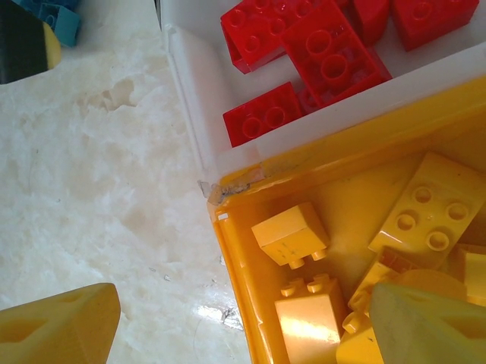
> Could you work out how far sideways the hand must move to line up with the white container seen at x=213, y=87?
2.0 centimetres left.
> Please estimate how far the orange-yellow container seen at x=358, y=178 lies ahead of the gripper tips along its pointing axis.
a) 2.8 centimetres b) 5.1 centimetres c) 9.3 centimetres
c
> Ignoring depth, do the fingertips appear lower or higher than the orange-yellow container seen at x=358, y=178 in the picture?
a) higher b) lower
b
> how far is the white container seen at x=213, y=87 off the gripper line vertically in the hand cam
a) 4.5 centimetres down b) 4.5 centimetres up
b
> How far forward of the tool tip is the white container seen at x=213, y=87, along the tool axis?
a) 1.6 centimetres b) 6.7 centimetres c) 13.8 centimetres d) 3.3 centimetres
c
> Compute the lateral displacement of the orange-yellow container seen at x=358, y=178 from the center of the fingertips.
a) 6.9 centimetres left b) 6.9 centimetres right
b
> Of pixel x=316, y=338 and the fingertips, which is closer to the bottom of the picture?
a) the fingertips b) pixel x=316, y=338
b
